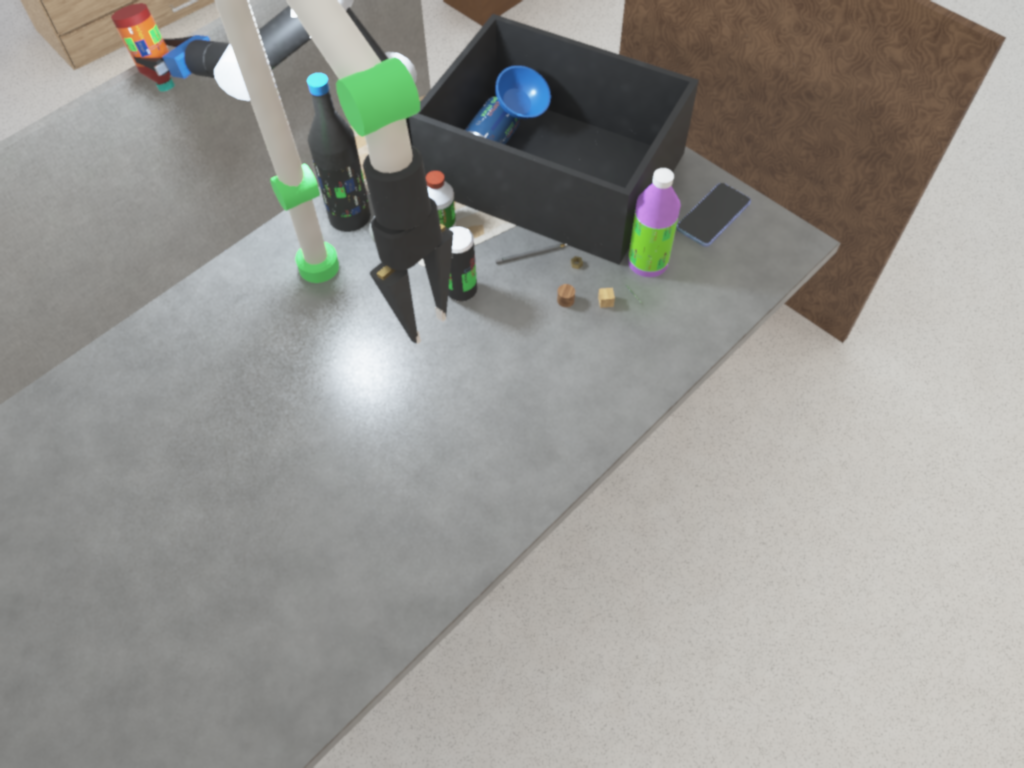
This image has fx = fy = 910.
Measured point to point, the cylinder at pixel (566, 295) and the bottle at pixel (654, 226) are 0.18 m apart.
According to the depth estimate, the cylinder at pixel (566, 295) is 1.51 m from the camera.
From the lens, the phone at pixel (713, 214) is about 1.62 m away.
